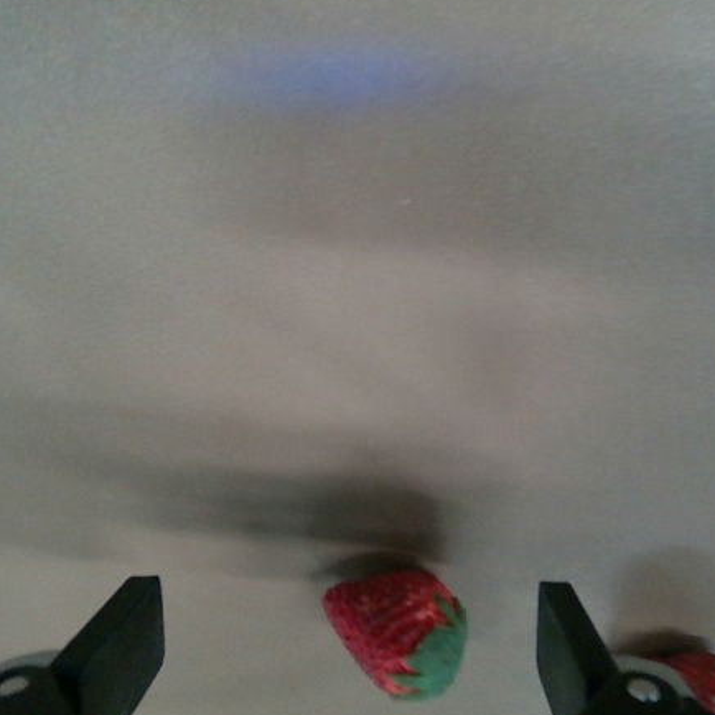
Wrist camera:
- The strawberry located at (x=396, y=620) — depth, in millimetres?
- 162 mm
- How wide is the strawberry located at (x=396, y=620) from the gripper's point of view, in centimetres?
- 3.0 cm
